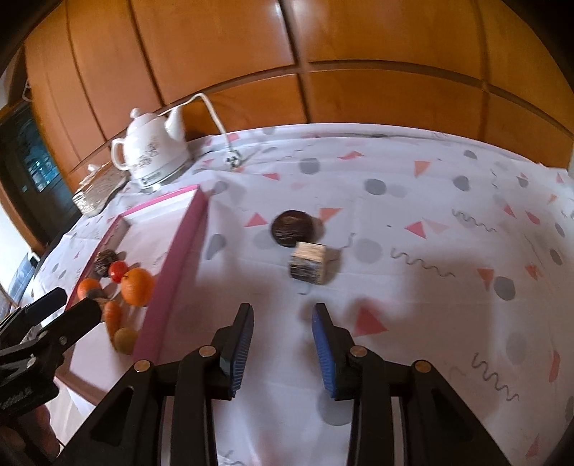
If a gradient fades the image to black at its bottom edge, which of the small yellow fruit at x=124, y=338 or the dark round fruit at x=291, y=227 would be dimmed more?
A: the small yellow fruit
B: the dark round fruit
A: the small yellow fruit
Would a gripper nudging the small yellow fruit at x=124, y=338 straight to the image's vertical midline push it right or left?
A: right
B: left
A: right
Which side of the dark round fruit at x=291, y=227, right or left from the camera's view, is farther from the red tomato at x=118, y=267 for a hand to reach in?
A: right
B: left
A: right
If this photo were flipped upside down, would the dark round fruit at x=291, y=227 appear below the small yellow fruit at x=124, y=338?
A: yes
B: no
A: yes
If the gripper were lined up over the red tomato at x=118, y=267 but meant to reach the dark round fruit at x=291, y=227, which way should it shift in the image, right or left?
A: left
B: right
B: right
